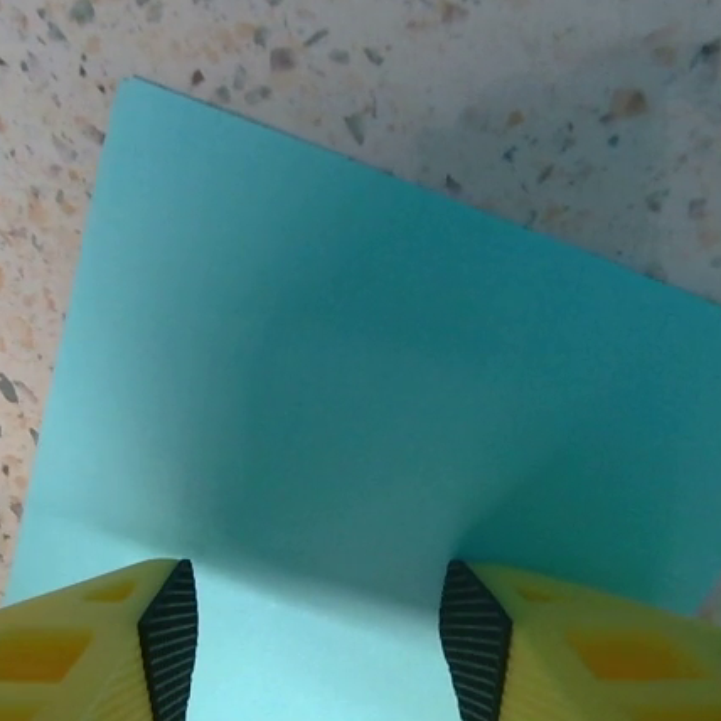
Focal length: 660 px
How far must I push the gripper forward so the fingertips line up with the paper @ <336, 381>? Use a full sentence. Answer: Measured along the approach axis, the fingertips are short of the paper @ <336, 381> by 0.011 meters.
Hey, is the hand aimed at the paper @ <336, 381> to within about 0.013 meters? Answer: No.
